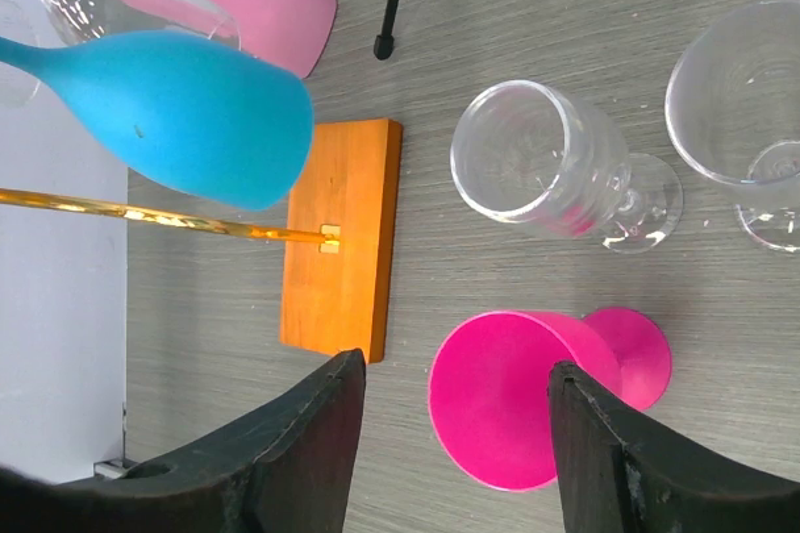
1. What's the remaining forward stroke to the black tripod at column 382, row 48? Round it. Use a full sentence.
The forward distance from the fingertips along the approach axis to the black tripod at column 382, row 48 is 16 inches.
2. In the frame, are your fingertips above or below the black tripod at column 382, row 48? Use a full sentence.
The fingertips appear below the black tripod at column 382, row 48 in the frame.
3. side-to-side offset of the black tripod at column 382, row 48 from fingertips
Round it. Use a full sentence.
I need to move sideways to line up with the black tripod at column 382, row 48, and the move is 3 inches to the left.
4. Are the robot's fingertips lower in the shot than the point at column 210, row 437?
No.
